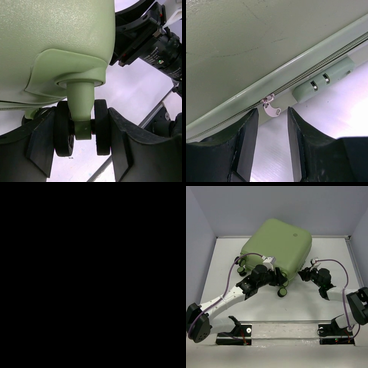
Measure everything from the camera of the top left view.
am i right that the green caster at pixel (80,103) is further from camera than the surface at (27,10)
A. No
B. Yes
B
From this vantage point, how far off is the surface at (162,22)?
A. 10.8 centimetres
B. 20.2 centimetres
B
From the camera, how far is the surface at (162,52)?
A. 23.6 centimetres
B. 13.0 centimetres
A
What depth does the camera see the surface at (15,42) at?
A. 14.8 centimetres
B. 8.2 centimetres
B
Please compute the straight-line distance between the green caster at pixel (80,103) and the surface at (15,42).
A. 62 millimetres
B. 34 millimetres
A
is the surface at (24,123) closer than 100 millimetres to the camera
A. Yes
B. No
B
